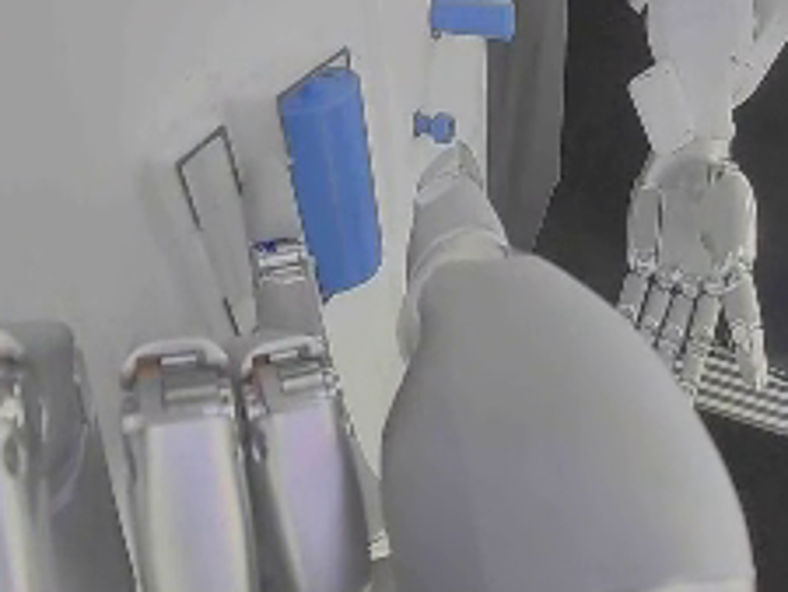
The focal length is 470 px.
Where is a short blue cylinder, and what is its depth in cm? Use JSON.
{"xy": [327, 131], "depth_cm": 14.4}
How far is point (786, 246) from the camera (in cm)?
77.1
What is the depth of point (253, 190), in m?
0.152
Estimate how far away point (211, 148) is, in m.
0.134
